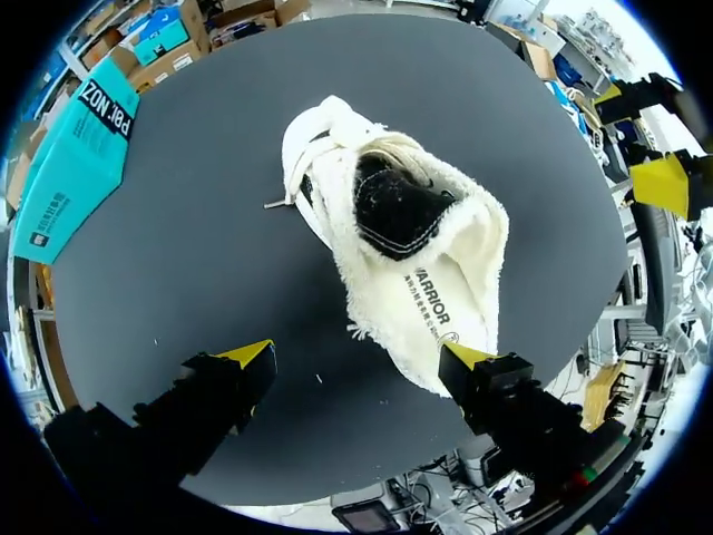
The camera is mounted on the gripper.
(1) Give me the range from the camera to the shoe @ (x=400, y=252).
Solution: 95 millimetres
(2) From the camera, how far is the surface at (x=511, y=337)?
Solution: 196 millimetres
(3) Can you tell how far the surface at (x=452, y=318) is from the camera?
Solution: 157 millimetres
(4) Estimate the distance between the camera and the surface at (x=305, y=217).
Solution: 192 millimetres
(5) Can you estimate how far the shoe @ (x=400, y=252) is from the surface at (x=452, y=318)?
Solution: 92 millimetres
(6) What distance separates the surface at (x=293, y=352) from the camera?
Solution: 179 millimetres
